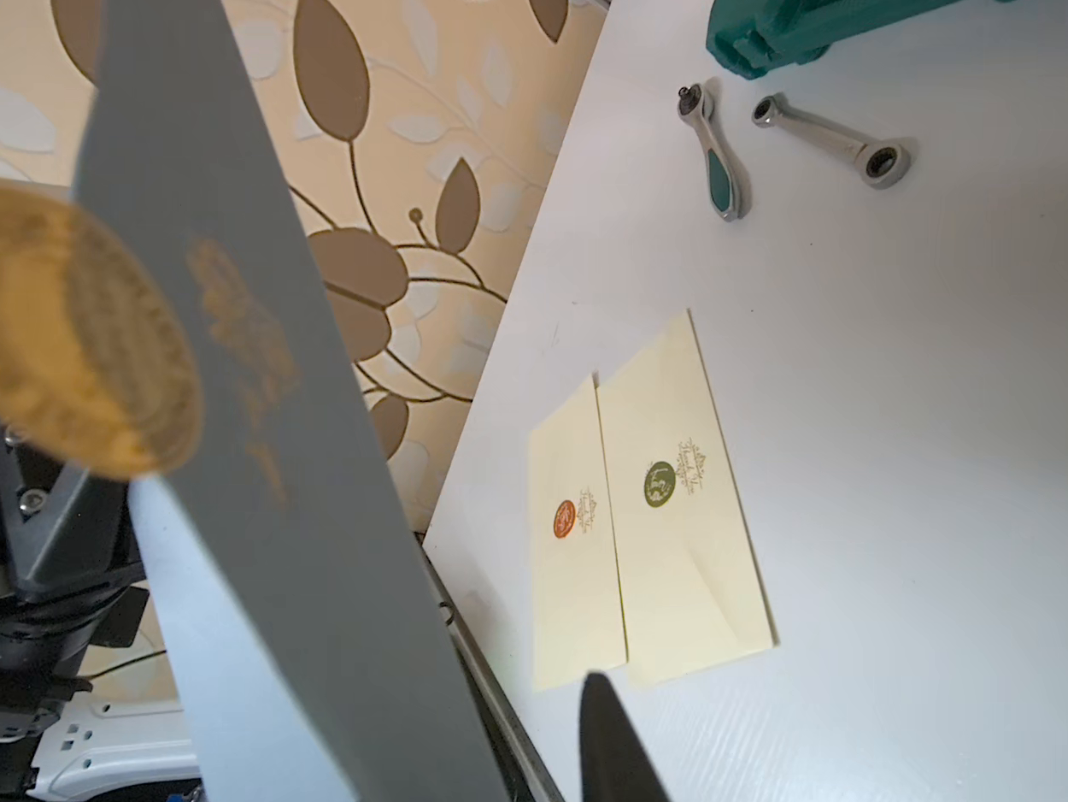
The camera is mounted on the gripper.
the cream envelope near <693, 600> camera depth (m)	0.34
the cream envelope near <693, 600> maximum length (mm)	210
